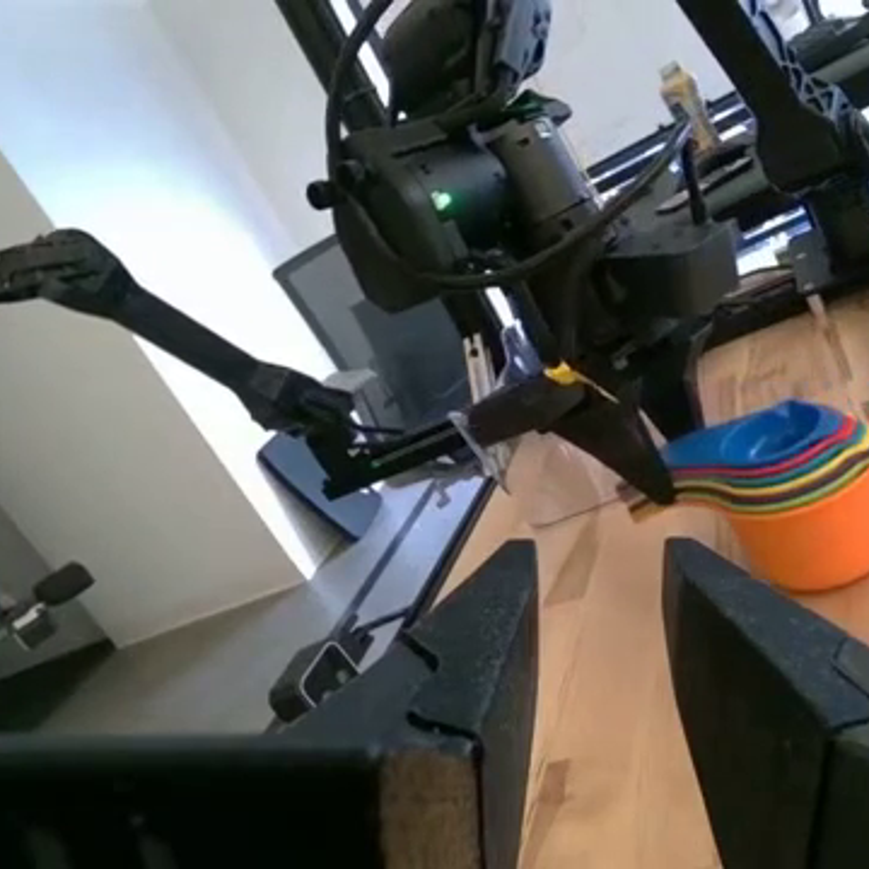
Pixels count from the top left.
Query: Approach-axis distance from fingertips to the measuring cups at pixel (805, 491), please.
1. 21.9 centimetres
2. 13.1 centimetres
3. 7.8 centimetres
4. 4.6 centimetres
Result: 1.
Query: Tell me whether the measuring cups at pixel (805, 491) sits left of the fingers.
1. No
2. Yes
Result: 1.
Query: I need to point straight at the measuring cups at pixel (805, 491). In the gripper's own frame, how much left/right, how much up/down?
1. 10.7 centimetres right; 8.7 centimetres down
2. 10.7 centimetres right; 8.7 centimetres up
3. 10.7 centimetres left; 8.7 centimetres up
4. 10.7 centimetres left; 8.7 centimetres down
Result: 1.
